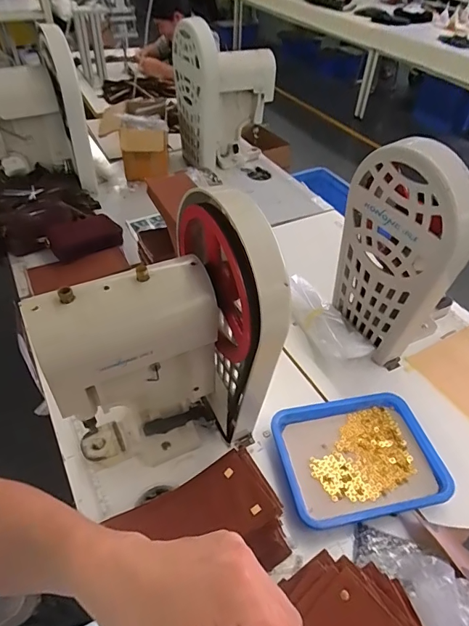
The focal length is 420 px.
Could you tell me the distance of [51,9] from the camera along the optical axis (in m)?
2.202

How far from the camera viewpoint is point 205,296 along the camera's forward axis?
2.003 feet

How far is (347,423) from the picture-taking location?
0.822m

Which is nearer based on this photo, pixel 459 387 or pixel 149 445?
pixel 149 445

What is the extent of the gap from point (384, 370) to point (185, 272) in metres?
0.566

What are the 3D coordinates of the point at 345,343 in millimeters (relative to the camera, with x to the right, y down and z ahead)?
(239, 65, 904)

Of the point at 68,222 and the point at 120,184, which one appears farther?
the point at 120,184

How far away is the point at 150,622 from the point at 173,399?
1.793 feet

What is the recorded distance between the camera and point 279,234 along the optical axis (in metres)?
1.364

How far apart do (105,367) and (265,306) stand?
0.234 metres

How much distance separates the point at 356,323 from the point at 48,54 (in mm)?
1134

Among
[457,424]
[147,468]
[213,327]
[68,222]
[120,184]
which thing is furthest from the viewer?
[120,184]

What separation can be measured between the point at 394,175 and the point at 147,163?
2.918 feet

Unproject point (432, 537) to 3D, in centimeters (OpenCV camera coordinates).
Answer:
(32.1, 36.4, 67.9)

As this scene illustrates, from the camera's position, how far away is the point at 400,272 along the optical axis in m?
0.804

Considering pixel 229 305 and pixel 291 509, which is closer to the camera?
pixel 229 305

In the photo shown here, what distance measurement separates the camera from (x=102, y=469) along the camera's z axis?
0.758 metres

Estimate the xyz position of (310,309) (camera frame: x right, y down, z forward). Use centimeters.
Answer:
(18.2, -1.0, 100.6)

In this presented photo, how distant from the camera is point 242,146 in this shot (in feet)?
5.134

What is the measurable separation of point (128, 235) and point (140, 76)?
3.700 ft

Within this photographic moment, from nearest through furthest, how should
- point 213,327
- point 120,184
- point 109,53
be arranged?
point 213,327
point 120,184
point 109,53

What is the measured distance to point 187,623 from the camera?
22.3 cm

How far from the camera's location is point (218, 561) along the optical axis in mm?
245
